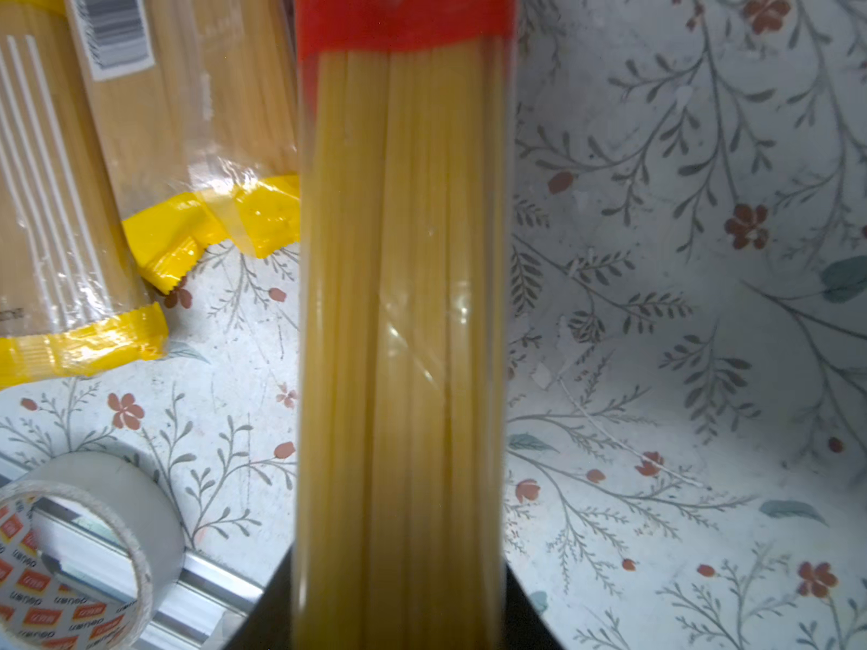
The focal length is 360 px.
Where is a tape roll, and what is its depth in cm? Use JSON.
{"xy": [43, 605], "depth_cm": 18.5}
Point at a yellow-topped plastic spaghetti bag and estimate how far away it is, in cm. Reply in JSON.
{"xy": [188, 69], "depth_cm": 12.4}
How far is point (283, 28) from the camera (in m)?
0.126
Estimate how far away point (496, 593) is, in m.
0.061
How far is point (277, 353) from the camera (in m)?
0.170
